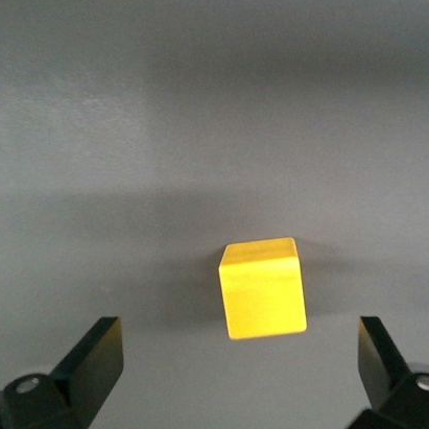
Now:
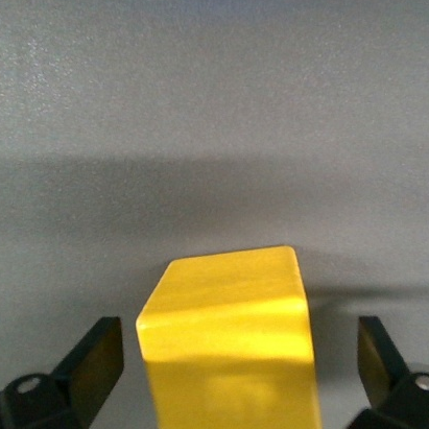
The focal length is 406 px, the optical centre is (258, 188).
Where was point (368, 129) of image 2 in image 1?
[330, 175]
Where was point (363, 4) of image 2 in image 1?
[326, 111]
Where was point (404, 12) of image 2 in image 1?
[347, 115]
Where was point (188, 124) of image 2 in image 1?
[234, 172]
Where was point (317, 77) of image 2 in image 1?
[302, 148]
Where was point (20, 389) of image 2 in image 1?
on the gripper
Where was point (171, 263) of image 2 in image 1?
[227, 247]
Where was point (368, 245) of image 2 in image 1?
[331, 237]
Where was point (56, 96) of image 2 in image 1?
[166, 157]
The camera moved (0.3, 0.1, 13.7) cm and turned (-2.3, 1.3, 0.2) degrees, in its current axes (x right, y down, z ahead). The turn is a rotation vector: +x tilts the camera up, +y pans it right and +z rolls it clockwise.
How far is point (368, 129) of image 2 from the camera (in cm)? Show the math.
Match in image 1: (330, 175)
Lens distortion: small
With the camera's turn undone = (330, 175) rotated by (2.3, -1.3, -0.2) degrees = (321, 158)
Parallax in x = 321 - 368 = -47 px
Pixels from centre = 321 - 258 = 63 px
Depth = (focal length · move right - pixels from centre · move ahead) / parallax = (406 · 0.3 - 63 · 13.7) / (-47) = (121.8 - 863.1) / (-47) = -741.3 / (-47) = 15.8 cm
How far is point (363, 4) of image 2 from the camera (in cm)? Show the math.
Match in image 1: (326, 111)
Lens distortion: small
With the camera's turn undone = (326, 111) rotated by (2.3, -1.3, -0.2) degrees = (317, 94)
Parallax in y = 94 - 4 = 90 px
Pixels from centre = 94 - 188 = -94 px
Depth = (focal length · move down - pixels from centre · move ahead) / parallax = (406 · 0.1 - (-94) · 13.7) / 90 = (40.6 - (-1287.8)) / 90 = 1328.4 / 90 = 14.8 cm
